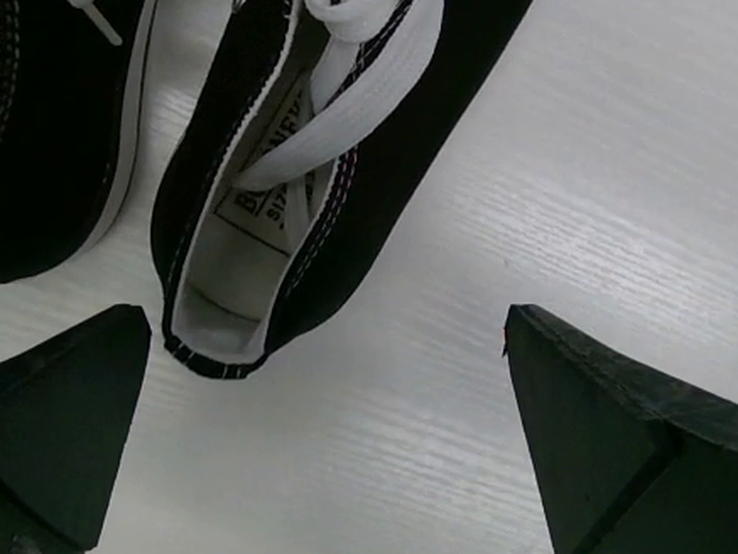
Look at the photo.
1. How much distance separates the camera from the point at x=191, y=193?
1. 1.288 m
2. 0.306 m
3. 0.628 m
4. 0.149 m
4. 0.149 m
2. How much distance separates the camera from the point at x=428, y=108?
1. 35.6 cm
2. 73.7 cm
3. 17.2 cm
3. 17.2 cm
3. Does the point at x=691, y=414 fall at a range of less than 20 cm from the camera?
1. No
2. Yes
2. Yes
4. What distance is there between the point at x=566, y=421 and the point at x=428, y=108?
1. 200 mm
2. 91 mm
2. 91 mm
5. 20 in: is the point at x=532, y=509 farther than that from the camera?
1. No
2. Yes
1. No
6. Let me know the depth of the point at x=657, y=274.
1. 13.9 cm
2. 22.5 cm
2. 22.5 cm
